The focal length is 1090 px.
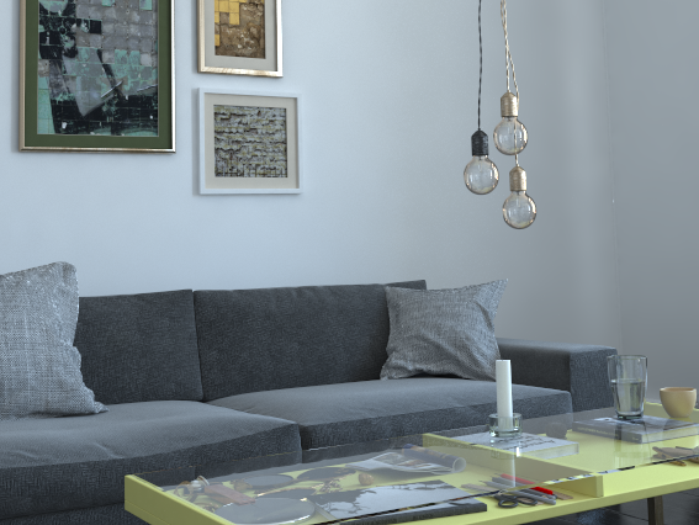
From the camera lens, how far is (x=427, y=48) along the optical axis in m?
4.66

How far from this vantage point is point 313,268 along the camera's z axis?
4.39 meters

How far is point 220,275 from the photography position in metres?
4.20

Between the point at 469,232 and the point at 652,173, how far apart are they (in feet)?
3.06

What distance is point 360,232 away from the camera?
14.7 ft

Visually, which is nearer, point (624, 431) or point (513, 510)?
point (513, 510)

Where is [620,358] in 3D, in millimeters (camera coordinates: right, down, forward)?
(675, 237, 2704)

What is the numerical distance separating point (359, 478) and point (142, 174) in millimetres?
5714

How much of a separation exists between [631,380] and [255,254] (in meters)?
1.98

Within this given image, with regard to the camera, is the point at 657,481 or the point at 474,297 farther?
the point at 474,297

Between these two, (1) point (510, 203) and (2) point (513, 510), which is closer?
(2) point (513, 510)

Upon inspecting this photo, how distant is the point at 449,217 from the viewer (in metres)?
4.70

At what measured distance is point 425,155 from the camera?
4.65m

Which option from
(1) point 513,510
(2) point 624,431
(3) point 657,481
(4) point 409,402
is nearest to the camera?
(1) point 513,510

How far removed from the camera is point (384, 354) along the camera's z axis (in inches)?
158

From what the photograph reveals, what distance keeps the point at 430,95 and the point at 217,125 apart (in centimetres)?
100

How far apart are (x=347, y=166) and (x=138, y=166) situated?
867 millimetres

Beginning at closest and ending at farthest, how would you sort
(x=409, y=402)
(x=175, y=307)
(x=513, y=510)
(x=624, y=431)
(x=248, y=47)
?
(x=513, y=510) < (x=409, y=402) < (x=175, y=307) < (x=248, y=47) < (x=624, y=431)

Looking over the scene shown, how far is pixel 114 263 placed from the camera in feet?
13.2

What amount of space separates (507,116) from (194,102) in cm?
215

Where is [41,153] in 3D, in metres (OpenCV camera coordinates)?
(-1.08, -0.39, 3.89)

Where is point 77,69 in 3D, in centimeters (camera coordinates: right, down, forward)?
(-98, -70, 394)

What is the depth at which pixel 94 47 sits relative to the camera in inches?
156
